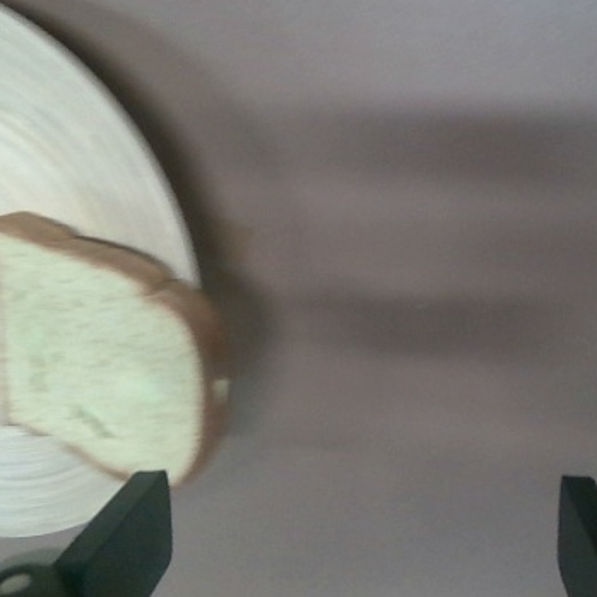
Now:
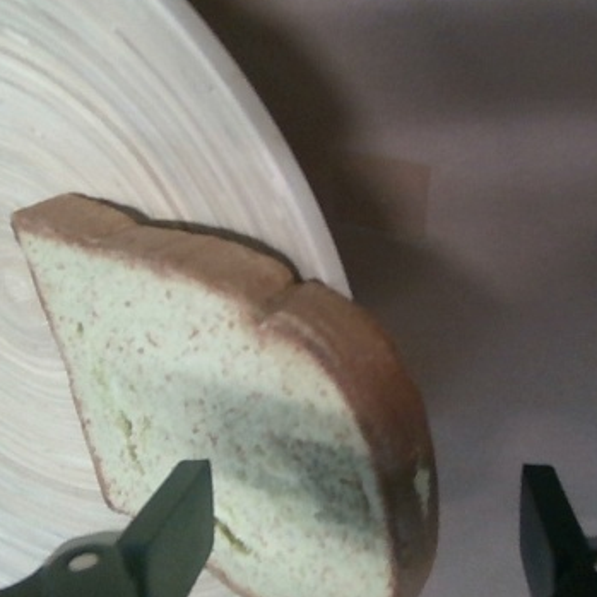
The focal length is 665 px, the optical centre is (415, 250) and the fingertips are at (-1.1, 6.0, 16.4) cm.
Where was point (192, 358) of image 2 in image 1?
[103, 314]
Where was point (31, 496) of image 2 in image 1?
out of view
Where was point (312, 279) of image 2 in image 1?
[181, 278]
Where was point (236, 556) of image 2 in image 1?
[103, 438]
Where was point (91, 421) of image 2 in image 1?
[9, 359]
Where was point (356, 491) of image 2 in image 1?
[187, 389]
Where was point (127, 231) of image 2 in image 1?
[69, 240]
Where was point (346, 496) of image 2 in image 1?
[181, 392]
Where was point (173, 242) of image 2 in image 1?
[101, 249]
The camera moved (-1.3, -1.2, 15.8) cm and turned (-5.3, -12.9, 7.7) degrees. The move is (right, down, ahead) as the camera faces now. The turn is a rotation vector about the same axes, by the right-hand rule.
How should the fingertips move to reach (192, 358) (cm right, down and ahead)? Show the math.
Match in image 1: (103, 314)
Lens distortion: small
Without the rotation = (103, 314) rotated by (5.3, 12.9, -7.7) degrees = (278, 278)
Disparity in x = 278 − 192 = 86 px
Pixels from centre = 278 − 415 = -137 px
Depth = (focal length × move right − pixels from centre × move ahead) ÷ disparity = (665 × (-1.3) − (-137) × 15.8) ÷ 86 = (-864.5 − (-2164.6)) ÷ 86 = 1300.1 ÷ 86 = 15.1 cm
Right of the camera = (x − centre x) × depth ÷ focal length = (192 − 415) × 15.1 ÷ 665 = -5.1 cm
Down from the camera = (y − centre y) × depth ÷ focal length = (358 − 250) × 15.1 ÷ 665 = 2.5 cm
Offset = (right, down, depth) − fingertips = (-5.1, 2.5, 15.1) − (-1.1, 6.0, 16.4) = (-4.0, -3.5, -1.3) cm
Would the fingertips close on that exact spot? no
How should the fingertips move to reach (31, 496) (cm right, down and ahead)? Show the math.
Match in image 1: out of view, so can't triangulate
Depth by eye ≈ 27.3 cm
Right of the camera ≈ -16.0 cm
Down from the camera ≈ 10.3 cm
Offset = (right, down, depth) − fingertips = (-16.0, 10.3, 27.3) − (-1.1, 6.0, 16.4) = (-14.9, 4.3, 10.9) cm
Would the fingertips close on that exact spot? no
